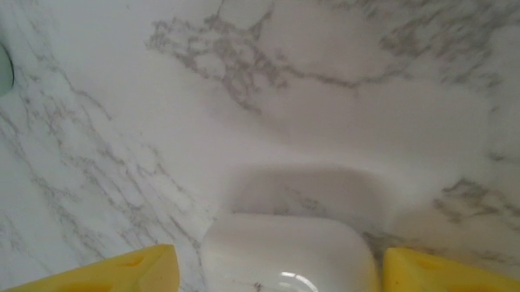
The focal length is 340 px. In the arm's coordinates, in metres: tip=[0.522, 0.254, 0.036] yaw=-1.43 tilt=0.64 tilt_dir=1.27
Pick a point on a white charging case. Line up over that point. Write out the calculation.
White charging case: pixel (289, 275)
Spot straight below the gripper: (279, 260)
Gap right in the image ≈ 0.003 m
Gap up in the image ≈ -0.002 m
Image right, in the arm's axes = (cos(yaw), sin(yaw)) = (cos(-1.43), sin(-1.43)) = (0.140, -0.990)
Image up, in the arm's axes = (-sin(yaw), cos(yaw)) = (0.990, 0.140)
Move = gap right × image right + gap up × image up = 0.003 × (0.140, -0.990) + (-0.002) × (0.990, 0.140) = (-0.002, -0.003) m
New position = tip + move = (0.522, 0.254) + (-0.002, -0.003) = (0.520, 0.251) m
Distance to move = √((-0.002)² + (-0.003)²) = 0.004 m
Lined up to begin with (within 0.02 m)? 0.004 < 0.02, so yes
